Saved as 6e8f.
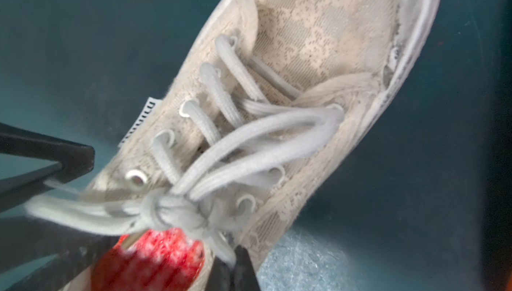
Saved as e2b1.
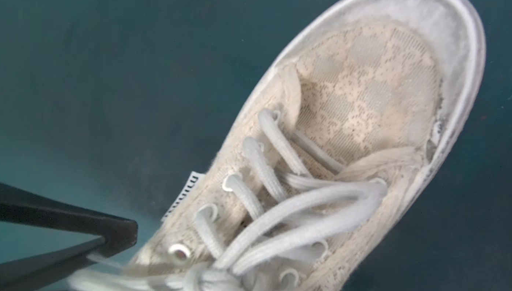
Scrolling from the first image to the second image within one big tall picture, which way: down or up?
up
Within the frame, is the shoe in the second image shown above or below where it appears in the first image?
below
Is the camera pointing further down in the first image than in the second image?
yes
